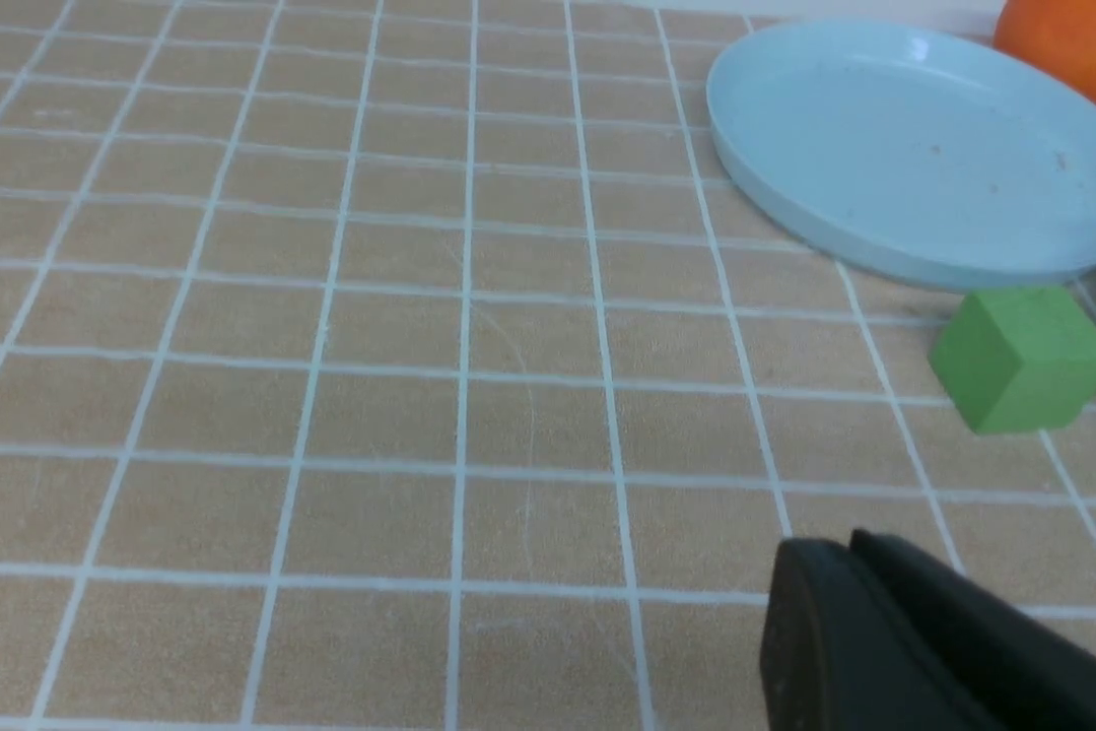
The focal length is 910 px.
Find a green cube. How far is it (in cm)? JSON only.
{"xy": [1019, 356], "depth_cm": 26.7}
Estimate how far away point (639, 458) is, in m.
0.266
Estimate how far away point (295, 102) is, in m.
0.375
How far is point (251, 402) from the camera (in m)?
0.262
